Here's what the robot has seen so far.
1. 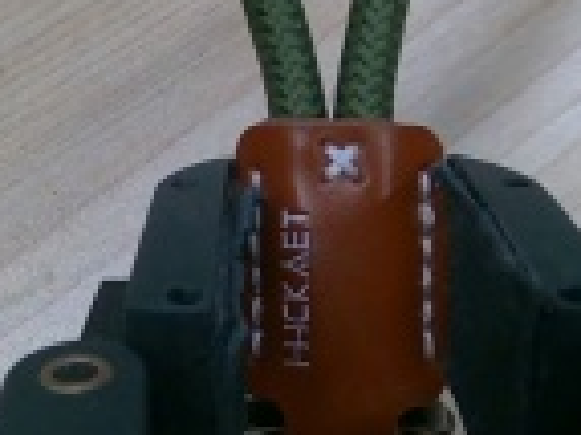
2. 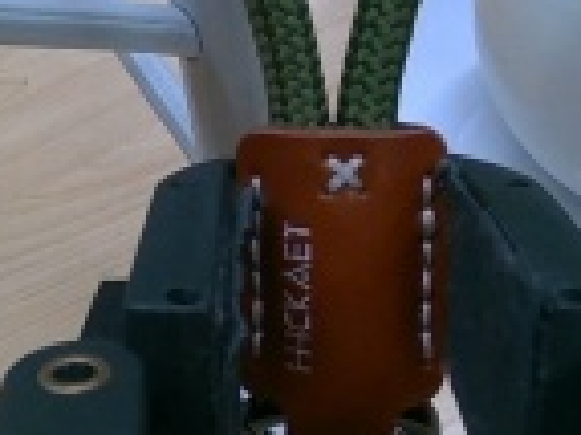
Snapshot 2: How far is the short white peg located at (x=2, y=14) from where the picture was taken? 0.106 metres
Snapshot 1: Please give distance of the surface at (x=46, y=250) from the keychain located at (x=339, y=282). 0.082 metres
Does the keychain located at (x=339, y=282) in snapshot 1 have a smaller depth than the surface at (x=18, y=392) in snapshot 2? No
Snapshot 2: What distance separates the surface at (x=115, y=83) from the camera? 0.316 metres
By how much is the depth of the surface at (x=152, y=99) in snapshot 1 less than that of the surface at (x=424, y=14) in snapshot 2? 0.173 metres
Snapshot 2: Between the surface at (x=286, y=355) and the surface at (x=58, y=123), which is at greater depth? The surface at (x=58, y=123)
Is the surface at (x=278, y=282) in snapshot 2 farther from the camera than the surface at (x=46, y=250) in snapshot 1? No
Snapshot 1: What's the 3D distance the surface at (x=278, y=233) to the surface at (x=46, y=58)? 0.091 metres
